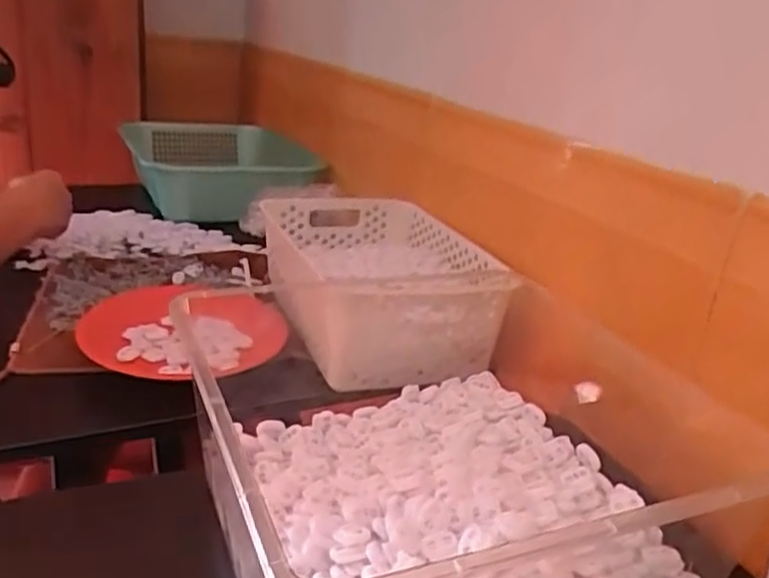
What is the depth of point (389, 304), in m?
0.748
